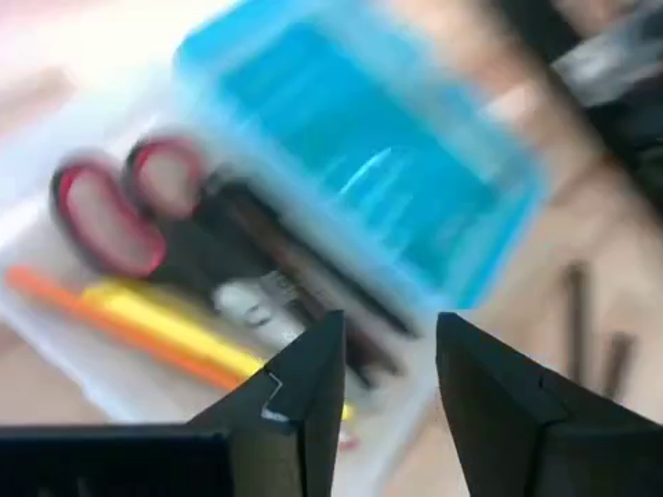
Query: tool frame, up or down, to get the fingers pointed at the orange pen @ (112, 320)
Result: For pointing at the orange pen @ (112, 320), the required vertical shift in the gripper frame is down.
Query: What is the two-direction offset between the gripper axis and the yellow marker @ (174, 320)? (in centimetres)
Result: Move the gripper 9.3 cm to the left and 4.6 cm down.
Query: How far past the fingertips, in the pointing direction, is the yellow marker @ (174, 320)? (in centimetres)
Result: About 9.0 cm, forward only.
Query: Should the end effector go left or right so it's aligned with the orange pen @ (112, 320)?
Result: Left!
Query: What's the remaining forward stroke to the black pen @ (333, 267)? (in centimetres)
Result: The black pen @ (333, 267): 13.5 cm.
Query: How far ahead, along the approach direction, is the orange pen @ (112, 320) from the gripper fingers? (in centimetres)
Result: The orange pen @ (112, 320): 8.2 cm.
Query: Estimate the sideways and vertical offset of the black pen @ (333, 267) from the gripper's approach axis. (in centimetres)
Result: The sideways and vertical offset from the gripper's axis to the black pen @ (333, 267) is 2.0 cm to the left and 3.7 cm down.
